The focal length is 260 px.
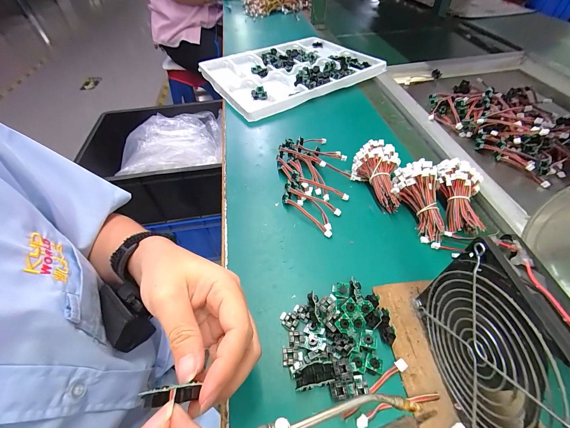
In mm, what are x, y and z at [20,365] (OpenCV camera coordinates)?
(-170, 97, 165)

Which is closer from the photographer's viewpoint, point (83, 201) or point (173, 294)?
point (173, 294)

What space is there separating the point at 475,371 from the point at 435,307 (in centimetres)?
5.2

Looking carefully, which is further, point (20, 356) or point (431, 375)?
point (431, 375)

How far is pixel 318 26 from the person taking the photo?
898mm

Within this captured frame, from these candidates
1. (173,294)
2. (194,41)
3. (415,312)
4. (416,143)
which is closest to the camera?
(173,294)

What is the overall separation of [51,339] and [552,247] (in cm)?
42.5

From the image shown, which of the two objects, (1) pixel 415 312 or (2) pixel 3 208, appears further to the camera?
(1) pixel 415 312

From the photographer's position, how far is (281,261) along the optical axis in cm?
30.3

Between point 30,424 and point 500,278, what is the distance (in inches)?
12.13

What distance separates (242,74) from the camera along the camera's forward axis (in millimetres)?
610

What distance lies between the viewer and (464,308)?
0.19m

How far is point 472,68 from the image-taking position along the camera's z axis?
25.26 inches

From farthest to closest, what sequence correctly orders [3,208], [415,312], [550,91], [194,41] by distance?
[194,41], [550,91], [415,312], [3,208]

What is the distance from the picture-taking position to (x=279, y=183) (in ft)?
1.26

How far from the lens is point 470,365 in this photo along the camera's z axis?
18.8 centimetres

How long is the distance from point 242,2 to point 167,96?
4.575ft

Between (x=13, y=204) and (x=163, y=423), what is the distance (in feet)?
0.63

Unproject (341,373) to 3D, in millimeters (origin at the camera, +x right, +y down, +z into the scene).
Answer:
(47, 132, 213)

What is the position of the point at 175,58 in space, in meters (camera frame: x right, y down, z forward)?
(-0.541, -0.764, 1.261)

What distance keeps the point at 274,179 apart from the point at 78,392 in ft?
1.00

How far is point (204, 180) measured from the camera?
2.547 ft

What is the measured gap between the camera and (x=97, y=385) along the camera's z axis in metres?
0.20
